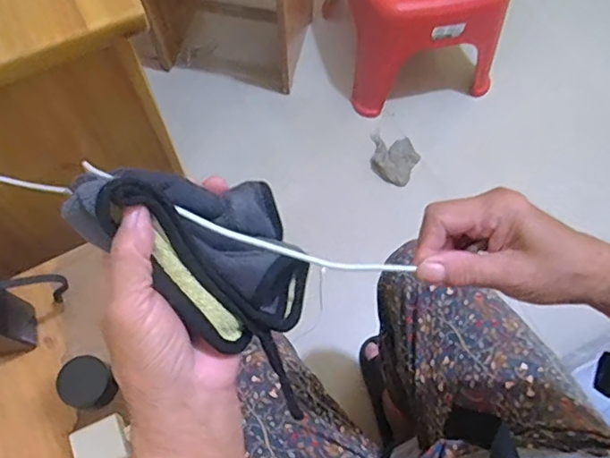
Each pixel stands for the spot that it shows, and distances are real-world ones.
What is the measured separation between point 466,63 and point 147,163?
0.935m

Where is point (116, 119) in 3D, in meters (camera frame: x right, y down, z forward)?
(-0.216, -0.126, 0.606)

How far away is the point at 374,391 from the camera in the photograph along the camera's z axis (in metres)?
1.034

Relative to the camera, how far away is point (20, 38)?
0.457 m

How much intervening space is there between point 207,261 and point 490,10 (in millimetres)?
1078

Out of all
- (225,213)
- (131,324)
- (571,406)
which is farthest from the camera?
(571,406)

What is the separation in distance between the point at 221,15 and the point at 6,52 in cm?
109.9

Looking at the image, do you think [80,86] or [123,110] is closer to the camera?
[80,86]

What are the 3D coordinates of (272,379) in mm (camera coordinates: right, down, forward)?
(-36, 165, 576)

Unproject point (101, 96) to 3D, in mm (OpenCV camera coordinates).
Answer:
(-218, -142, 565)

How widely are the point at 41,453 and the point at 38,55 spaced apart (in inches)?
16.09

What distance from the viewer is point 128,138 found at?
638mm

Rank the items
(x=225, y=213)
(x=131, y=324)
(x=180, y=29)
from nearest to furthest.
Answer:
(x=131, y=324)
(x=225, y=213)
(x=180, y=29)

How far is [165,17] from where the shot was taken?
55.20 inches

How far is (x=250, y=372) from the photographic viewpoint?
0.581m

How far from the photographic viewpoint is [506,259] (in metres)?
0.328

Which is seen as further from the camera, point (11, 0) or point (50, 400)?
point (50, 400)

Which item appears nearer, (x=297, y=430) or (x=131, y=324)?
(x=131, y=324)

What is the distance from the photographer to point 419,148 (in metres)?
1.302

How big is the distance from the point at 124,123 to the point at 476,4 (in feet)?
2.820

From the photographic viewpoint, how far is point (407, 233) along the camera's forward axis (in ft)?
4.120

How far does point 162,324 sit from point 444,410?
1.252 ft

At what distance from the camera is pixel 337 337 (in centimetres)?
113.8
